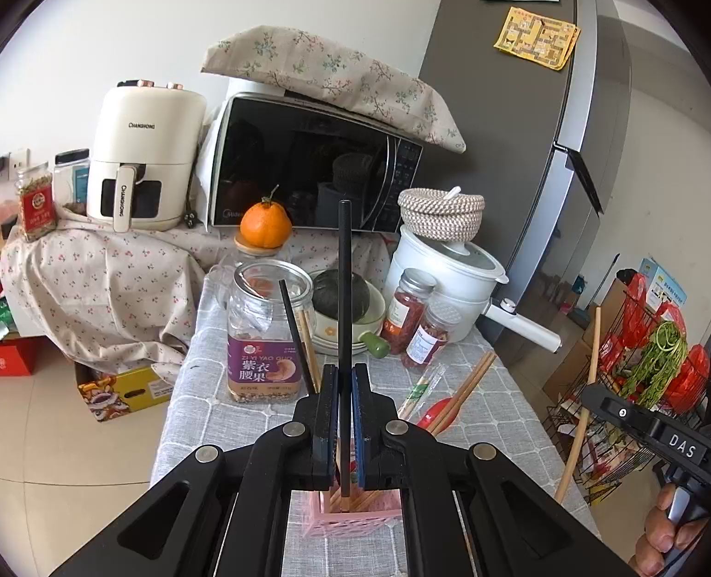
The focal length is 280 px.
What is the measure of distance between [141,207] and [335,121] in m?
0.405

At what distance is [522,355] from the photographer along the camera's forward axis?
1221 mm

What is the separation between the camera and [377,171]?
599mm

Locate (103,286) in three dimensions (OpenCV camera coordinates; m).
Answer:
(-0.468, -0.009, 0.371)

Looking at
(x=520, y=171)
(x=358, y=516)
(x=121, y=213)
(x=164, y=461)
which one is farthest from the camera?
(x=520, y=171)

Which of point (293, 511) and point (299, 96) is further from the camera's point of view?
point (299, 96)

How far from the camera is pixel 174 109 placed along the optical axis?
1.169 feet

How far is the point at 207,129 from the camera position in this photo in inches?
19.35

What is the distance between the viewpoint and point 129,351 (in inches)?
17.71

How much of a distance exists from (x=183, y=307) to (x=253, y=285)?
0.318 m

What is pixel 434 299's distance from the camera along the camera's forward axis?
499mm

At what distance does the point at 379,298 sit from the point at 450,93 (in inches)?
28.85

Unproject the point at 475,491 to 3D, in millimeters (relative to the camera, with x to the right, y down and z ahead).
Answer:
(32, 52, 54)

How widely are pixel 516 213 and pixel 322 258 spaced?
0.512 metres

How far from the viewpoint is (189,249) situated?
0.481m

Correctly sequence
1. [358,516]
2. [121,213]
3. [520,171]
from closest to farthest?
1. [358,516]
2. [121,213]
3. [520,171]

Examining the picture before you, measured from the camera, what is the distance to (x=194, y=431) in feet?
0.848

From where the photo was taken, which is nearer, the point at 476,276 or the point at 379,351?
the point at 379,351

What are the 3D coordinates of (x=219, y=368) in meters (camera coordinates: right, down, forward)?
(-0.190, 0.111, 0.353)

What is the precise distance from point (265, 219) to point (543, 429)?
61.4 centimetres

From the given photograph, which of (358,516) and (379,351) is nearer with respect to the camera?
(358,516)

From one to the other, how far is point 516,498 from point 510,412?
48.4 cm

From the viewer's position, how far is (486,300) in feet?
1.745
